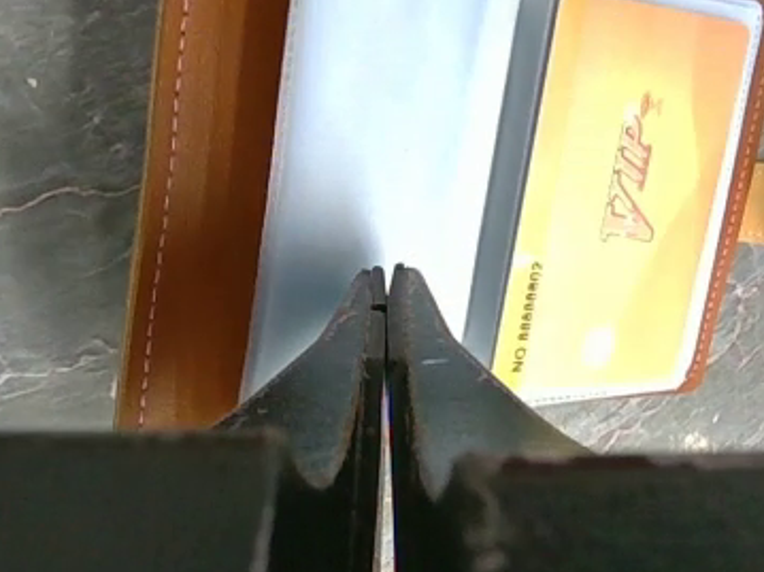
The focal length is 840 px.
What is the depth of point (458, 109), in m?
0.158
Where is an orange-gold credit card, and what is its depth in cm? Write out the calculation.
Position in the image: (648, 77)
Opposite edges: (588, 396), (660, 5)
Span in the image = sqrt((660 - 588)^2 + (396 - 5)^2) = 398 px
Actual span ≈ 8.8 cm
Depth = focal length * actual span / span in the image = 840 * 8.8 / 398 = 18.6 cm
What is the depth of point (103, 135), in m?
0.146
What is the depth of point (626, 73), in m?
0.173
